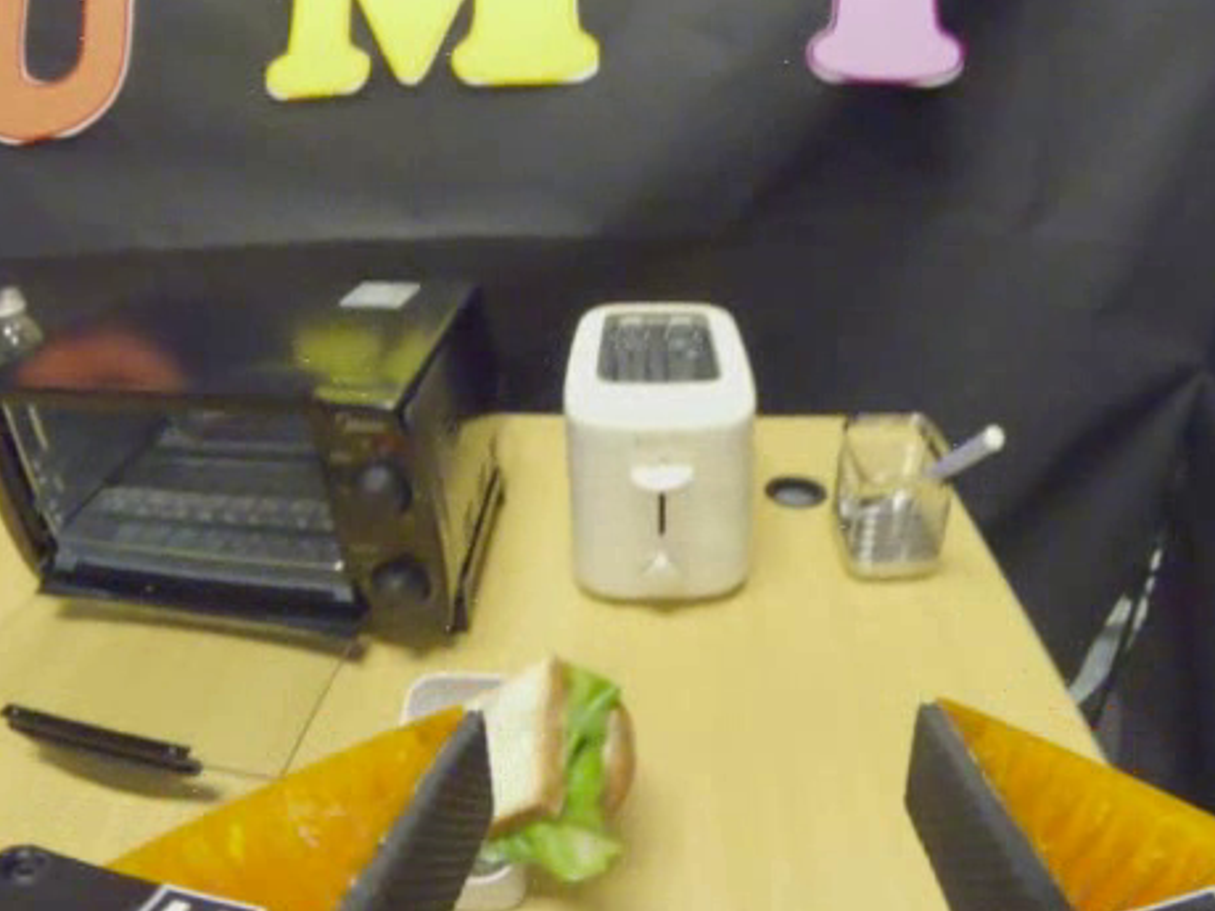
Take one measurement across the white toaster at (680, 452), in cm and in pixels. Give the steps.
True span ≈ 11.6 cm
Edges: (569, 452), (754, 452)
Span in the image = 754 − 569 = 185 px
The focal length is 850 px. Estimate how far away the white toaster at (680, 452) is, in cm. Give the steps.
Depth = focal length × true span / span in the image = 850 × 11.6 / 185 = 53.3 cm
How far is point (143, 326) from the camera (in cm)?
55.0
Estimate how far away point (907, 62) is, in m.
0.759
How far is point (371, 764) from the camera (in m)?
0.116
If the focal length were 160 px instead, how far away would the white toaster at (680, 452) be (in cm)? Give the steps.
Depth = focal length × true span / span in the image = 160 × 11.6 / 185 = 10.0 cm
